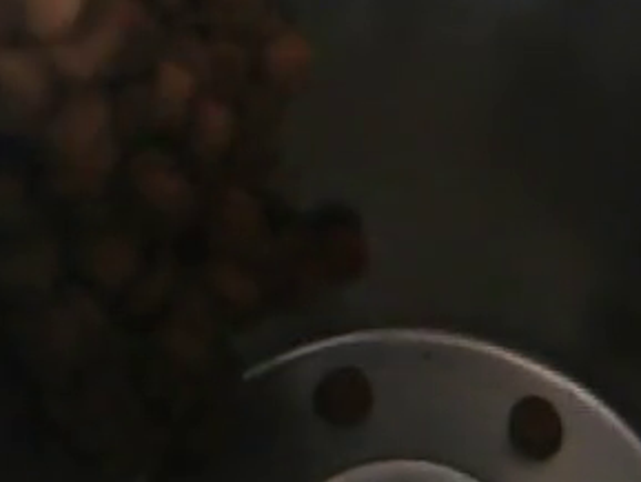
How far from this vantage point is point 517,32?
0.385 feet

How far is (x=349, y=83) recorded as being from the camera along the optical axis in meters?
0.124

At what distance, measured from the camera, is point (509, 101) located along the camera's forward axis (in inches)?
4.80

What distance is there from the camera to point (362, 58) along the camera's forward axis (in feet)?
0.401

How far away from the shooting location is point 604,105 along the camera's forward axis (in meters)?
0.118
